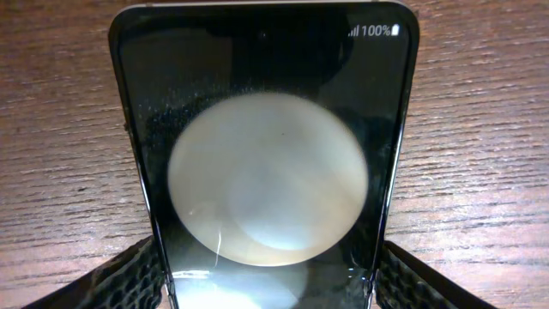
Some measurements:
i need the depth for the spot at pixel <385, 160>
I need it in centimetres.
About 7.8 cm from the camera.
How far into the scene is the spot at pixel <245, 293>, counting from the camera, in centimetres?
That's 9.1 cm.
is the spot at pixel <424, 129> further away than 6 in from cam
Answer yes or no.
No
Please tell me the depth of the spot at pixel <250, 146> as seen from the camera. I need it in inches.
Roughly 2.8 in.
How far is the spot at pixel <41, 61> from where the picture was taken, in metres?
Maybe 0.073 m.
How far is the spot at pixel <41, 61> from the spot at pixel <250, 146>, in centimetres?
That's roughly 6.0 cm.
